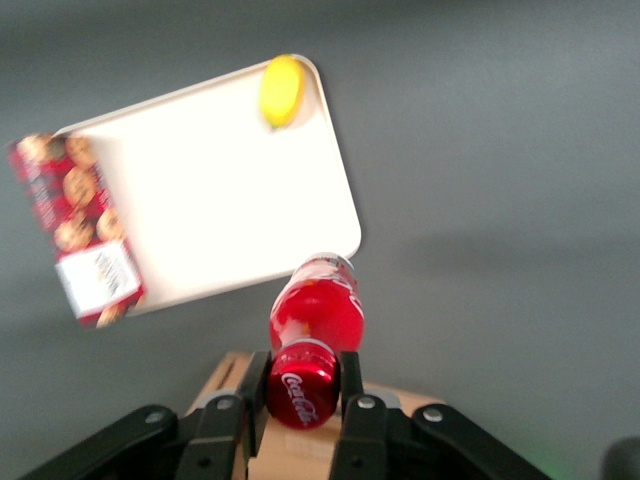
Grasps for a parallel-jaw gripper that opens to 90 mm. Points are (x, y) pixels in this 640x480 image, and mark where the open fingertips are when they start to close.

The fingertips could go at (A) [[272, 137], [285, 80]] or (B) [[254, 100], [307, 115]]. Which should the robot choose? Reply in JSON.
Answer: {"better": "B", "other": "finger_hits_object"}

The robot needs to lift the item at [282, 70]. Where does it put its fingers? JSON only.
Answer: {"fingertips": [[256, 87], [311, 103]]}

